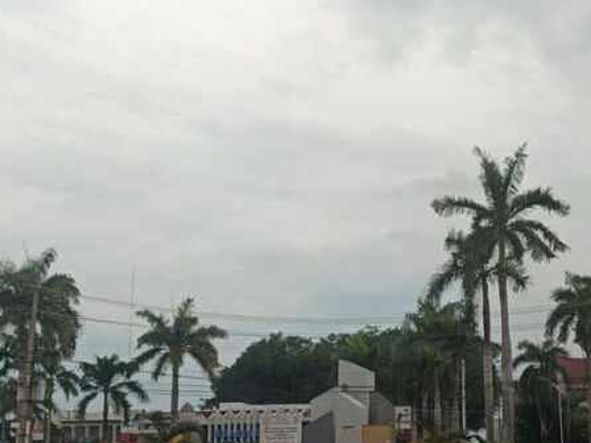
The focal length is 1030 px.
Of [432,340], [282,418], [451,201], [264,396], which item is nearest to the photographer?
[282,418]

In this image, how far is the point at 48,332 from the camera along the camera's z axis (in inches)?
1952

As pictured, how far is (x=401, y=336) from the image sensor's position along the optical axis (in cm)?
5837

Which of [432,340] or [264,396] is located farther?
[264,396]

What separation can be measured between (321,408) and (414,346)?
46.0 feet

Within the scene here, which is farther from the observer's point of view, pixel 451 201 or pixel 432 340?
pixel 432 340

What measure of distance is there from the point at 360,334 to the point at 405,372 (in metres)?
19.8

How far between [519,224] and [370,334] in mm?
42742

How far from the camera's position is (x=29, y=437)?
1877 inches

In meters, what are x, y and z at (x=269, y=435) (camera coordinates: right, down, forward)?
(-0.63, 5.68, 27.76)

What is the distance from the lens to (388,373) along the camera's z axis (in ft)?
199

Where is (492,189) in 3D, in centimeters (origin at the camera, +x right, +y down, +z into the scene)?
(697, -114, 3599)

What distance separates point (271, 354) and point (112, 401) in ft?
39.6

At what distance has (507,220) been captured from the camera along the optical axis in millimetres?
35658

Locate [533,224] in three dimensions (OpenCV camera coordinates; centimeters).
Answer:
(830, 12, 3536)

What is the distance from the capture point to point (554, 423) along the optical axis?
6213cm

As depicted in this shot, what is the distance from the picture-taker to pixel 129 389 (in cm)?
7169

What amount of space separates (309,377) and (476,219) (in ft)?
138

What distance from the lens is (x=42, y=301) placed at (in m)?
49.1

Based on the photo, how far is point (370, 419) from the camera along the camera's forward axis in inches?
1601

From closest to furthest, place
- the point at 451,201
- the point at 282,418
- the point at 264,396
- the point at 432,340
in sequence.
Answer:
1. the point at 282,418
2. the point at 451,201
3. the point at 432,340
4. the point at 264,396

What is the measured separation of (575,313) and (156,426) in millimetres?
20559
